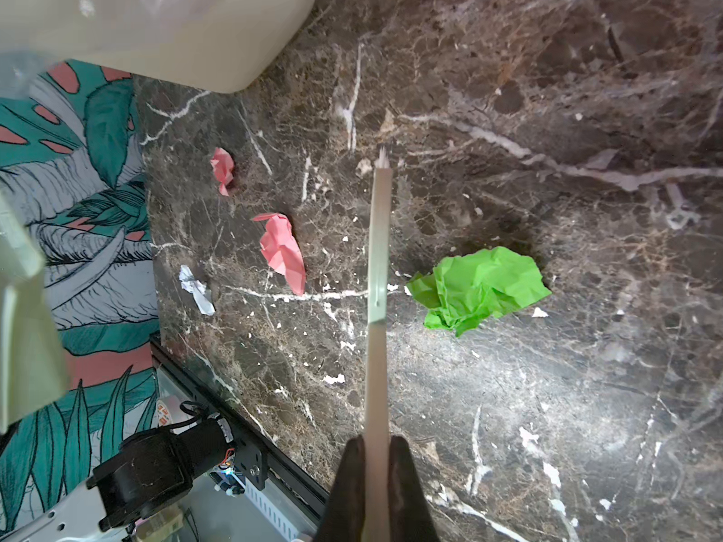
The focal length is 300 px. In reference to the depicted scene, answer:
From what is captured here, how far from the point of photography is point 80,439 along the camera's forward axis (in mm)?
603

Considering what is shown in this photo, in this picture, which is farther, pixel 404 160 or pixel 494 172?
pixel 404 160

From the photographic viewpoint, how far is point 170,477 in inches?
14.54

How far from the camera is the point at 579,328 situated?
0.556 ft

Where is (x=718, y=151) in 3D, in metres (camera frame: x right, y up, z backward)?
(0.156, 0.049, -0.129)

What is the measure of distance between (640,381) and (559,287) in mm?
60

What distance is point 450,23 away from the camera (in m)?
0.194

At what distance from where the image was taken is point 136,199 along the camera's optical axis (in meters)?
0.605

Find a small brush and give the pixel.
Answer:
(376, 281)

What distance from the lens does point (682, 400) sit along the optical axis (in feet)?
0.475

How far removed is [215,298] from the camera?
0.451 metres

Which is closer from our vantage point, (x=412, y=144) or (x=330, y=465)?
(x=412, y=144)

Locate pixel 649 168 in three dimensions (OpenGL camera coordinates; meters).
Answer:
(0.139, 0.047, -0.143)

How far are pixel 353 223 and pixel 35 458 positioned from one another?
2.416 ft

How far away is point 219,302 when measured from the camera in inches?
17.52

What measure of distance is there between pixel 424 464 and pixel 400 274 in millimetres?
152

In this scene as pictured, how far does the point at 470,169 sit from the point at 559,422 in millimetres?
159
